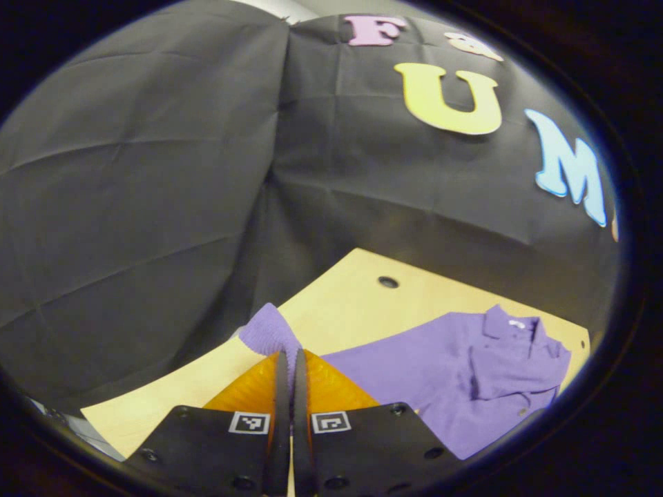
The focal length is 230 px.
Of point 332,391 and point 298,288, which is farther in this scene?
point 298,288

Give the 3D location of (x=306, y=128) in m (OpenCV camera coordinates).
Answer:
(-0.080, -0.568, 0.789)

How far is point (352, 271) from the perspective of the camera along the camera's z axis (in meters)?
0.570

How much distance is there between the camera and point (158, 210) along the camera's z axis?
0.516 m

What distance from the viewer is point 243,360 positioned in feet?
0.798

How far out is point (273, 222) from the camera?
988mm

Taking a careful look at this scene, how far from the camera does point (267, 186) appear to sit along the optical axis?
3.134 ft

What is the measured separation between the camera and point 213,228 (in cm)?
72.3

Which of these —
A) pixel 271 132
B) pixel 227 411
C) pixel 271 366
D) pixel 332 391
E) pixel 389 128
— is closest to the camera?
pixel 227 411

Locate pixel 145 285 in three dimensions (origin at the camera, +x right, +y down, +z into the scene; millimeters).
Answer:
(-586, 136, 511)

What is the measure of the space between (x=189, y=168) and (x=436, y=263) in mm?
884

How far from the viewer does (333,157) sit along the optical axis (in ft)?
2.520

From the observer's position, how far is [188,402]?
14.8cm

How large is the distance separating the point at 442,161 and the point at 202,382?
31.82 inches

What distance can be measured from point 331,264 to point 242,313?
1.790ft

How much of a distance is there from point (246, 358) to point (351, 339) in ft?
0.554

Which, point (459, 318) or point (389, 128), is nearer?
point (459, 318)

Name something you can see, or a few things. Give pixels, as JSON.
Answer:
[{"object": "sleeve cuff", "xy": [269, 333]}]
